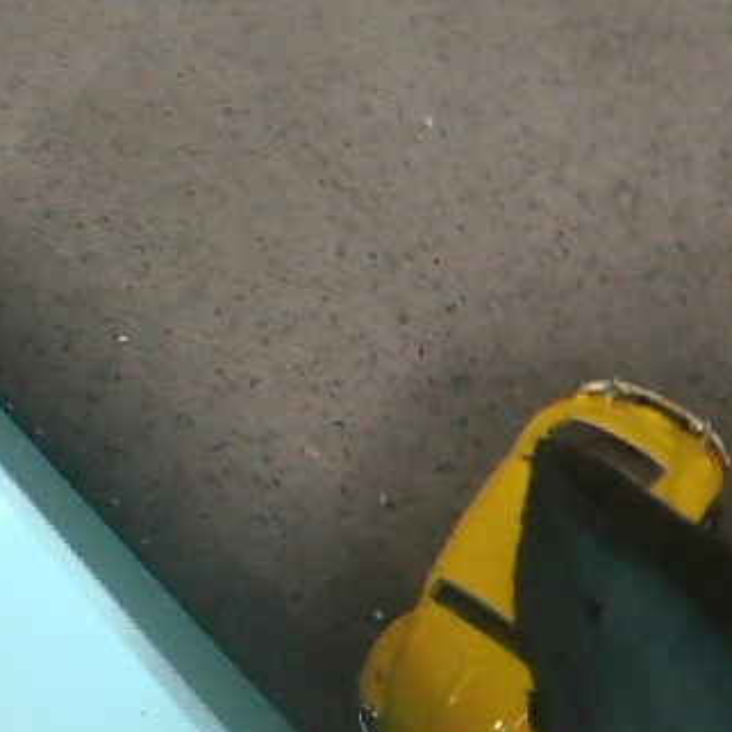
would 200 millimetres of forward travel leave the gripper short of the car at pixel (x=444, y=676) no
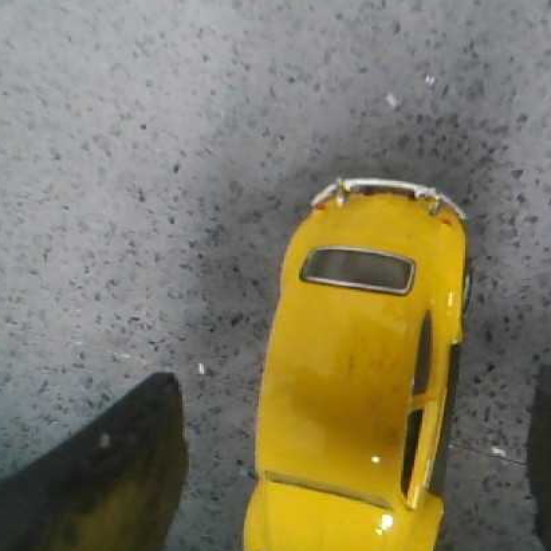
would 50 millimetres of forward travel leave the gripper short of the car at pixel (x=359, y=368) no
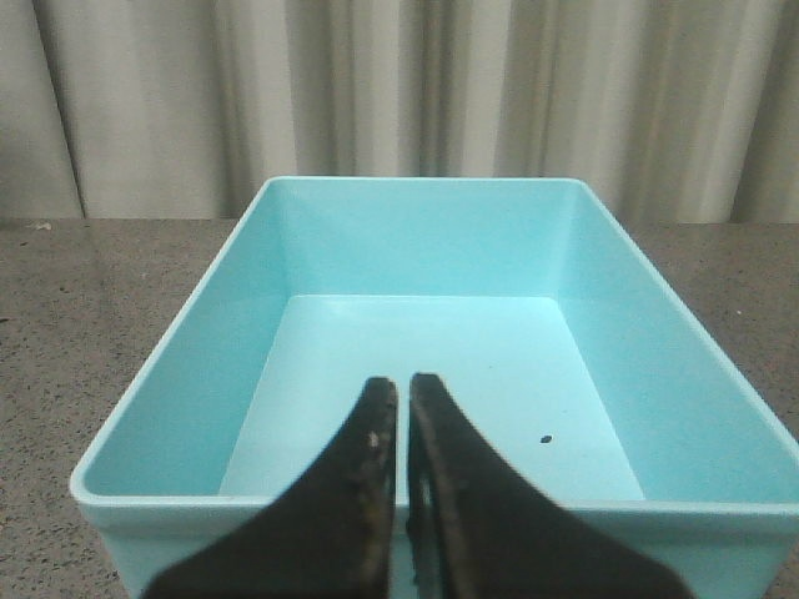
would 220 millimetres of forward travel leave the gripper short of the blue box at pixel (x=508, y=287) yes
